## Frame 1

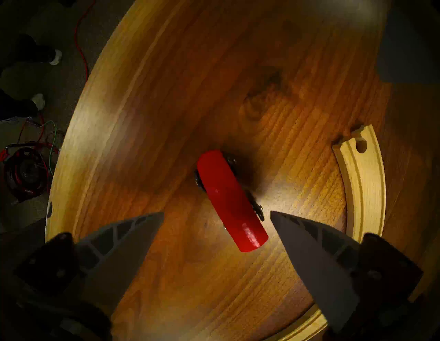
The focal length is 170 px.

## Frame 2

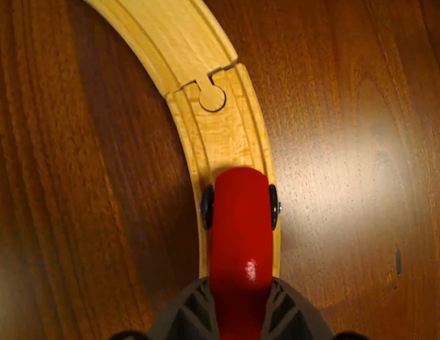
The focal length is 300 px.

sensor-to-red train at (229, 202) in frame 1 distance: 4.1 inches.
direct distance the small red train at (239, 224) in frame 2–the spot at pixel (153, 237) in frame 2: 2.5 inches.
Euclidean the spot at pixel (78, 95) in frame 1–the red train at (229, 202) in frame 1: 47.8 inches.
